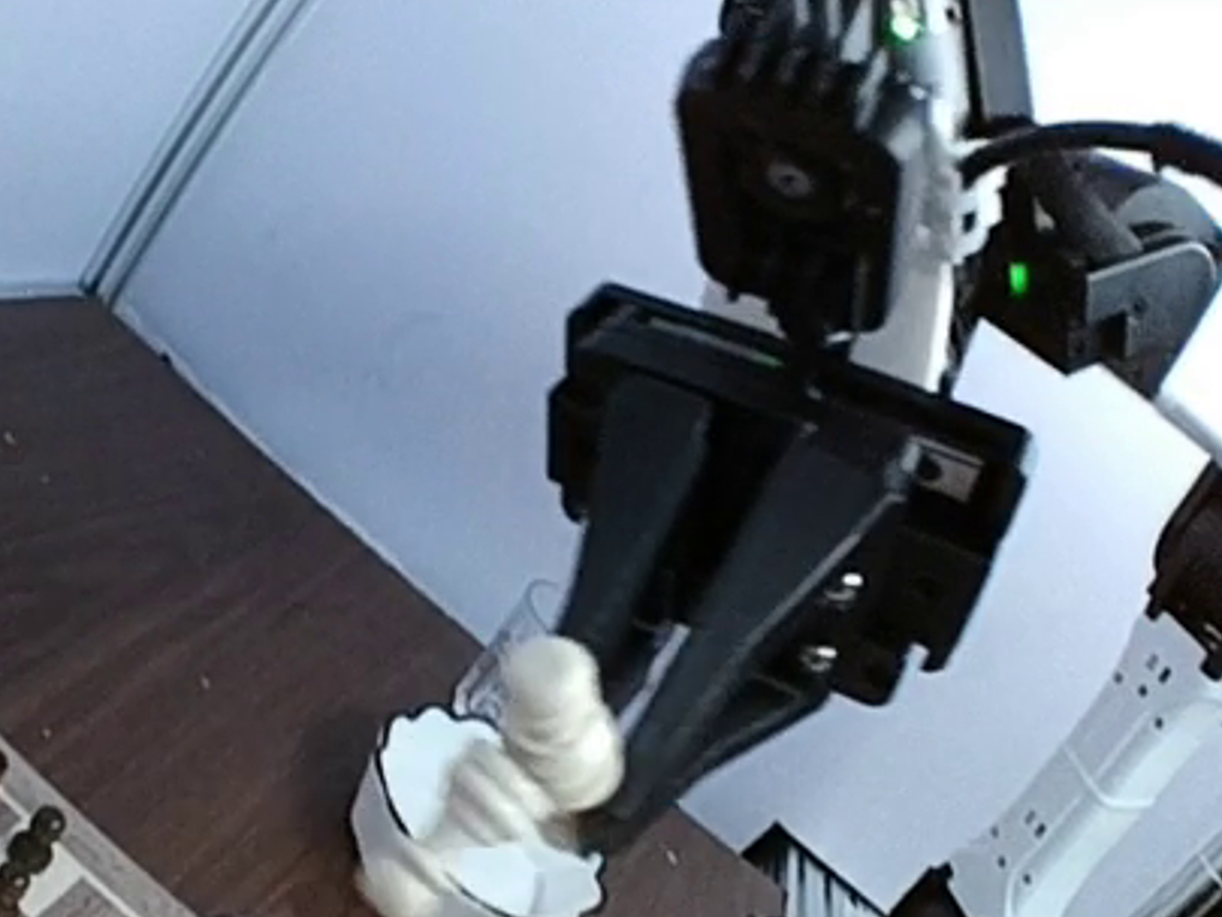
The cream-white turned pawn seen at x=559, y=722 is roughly 15 mm across.
